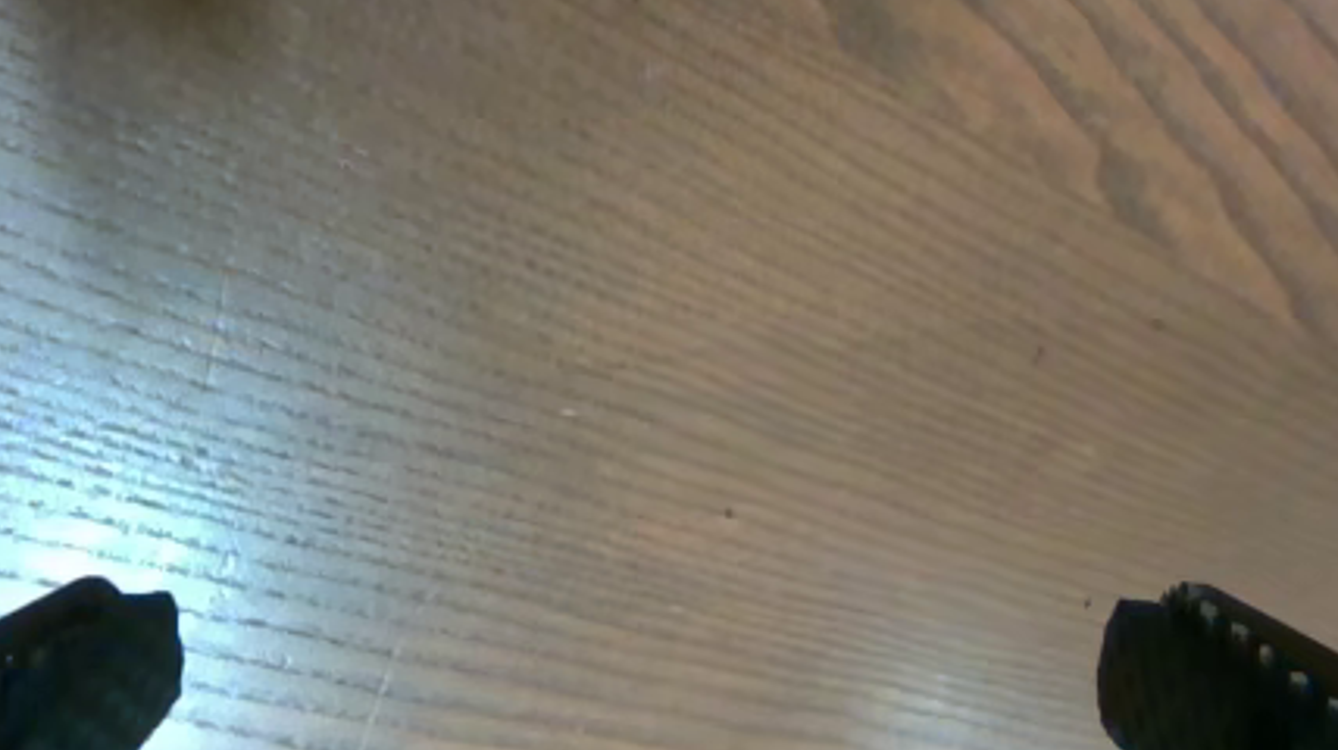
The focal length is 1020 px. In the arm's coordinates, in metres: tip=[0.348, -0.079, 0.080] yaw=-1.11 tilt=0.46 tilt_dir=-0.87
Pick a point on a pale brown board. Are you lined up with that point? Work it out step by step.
Pale brown board: at (661, 217)
Where the gripper would land: (409, 314)
Gap right in the picture ≈ 0.046 m
Gap up in the picture ≈ 0.012 m
Picture right, in the arm's axes = (cos(yaw), sin(yaw)) = (cos(-1.11), sin(-1.11)) = (0.445, -0.896)
Picture up, in the arm's axes = (-sin(yaw), cos(yaw)) = (0.896, 0.445)
Move = gap right × picture right + gap up × picture up = 0.046 × (0.445, -0.896) + 0.012 × (0.896, 0.445) = (0.031, -0.036) m
New position = tip + move = (0.348, -0.079) + (0.031, -0.036) = (0.379, -0.115) m
Length of the move = √(0.031² + (-0.036)²) = 0.048 m
Lined up (within 0.02 m)? 0.048 ≥ 0.02, so no
